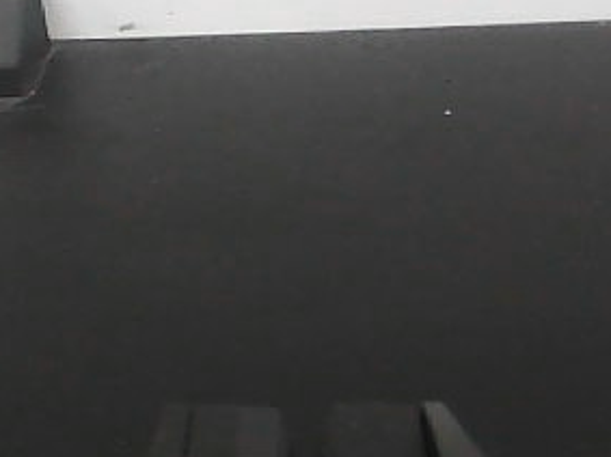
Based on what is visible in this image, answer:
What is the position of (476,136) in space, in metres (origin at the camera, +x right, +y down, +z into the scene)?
(0.104, -0.056, 0.650)

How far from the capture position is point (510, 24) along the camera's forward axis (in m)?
0.772

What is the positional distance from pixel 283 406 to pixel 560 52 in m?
0.378

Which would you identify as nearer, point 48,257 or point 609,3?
point 48,257

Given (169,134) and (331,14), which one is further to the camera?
(331,14)

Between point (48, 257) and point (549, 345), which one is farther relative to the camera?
point (48, 257)

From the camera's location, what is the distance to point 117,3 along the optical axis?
76.5 centimetres

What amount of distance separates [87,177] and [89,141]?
42 millimetres

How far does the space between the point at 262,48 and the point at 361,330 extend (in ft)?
1.022

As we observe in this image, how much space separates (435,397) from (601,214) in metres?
0.171

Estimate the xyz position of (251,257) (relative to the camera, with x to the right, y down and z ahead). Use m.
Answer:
(-0.028, 0.015, 0.560)

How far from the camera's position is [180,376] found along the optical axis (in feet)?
1.600

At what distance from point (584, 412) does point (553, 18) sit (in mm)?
392

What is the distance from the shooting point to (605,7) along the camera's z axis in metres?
0.765

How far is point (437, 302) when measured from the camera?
52.3 cm

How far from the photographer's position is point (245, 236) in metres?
0.576

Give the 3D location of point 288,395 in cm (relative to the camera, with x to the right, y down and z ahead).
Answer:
(-0.8, 7.5, 47.5)

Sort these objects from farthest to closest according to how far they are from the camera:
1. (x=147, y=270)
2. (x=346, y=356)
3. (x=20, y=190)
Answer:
1. (x=20, y=190)
2. (x=147, y=270)
3. (x=346, y=356)

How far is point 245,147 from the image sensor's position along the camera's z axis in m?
0.650

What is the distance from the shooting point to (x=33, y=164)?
2.109 feet

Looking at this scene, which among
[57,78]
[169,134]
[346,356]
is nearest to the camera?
[346,356]

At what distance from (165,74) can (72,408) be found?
31.8 centimetres

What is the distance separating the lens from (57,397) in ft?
1.574
